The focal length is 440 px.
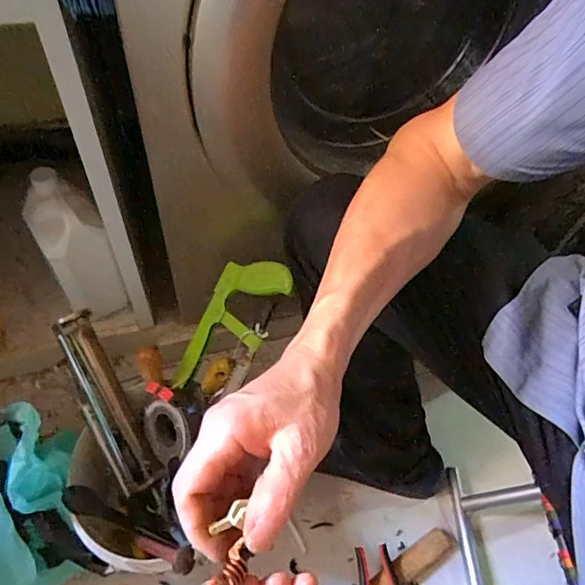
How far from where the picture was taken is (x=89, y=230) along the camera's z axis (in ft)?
2.051

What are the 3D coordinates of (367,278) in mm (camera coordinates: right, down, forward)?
(56, -10, 339)

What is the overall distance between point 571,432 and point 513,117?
0.256 meters

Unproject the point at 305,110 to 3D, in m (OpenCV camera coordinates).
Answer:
(0.015, -0.228, 0.553)

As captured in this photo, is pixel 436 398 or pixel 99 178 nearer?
pixel 99 178

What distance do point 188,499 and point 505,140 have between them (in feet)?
0.998

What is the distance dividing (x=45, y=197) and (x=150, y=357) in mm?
292

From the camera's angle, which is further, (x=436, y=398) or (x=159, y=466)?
(x=436, y=398)

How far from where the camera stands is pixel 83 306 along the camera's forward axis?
0.722 metres

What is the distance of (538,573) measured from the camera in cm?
66.9

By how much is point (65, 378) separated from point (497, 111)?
1.823 ft

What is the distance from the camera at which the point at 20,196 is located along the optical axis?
66.6cm

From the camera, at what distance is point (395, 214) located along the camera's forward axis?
0.362 m

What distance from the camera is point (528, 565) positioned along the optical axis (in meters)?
0.675

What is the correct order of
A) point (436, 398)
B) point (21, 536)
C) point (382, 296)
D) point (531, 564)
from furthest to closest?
point (436, 398)
point (531, 564)
point (21, 536)
point (382, 296)

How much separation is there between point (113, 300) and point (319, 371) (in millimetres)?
537

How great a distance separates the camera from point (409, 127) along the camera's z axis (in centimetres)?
39.1

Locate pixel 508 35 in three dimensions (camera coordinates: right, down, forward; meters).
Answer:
(0.278, -0.333, 0.583)

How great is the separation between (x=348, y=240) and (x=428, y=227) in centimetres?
6.6

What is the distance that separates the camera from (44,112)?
55.4cm

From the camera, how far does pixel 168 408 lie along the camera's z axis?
1.800 ft

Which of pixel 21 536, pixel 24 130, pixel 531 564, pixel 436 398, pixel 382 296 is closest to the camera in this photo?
pixel 382 296

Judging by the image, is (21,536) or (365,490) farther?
(365,490)
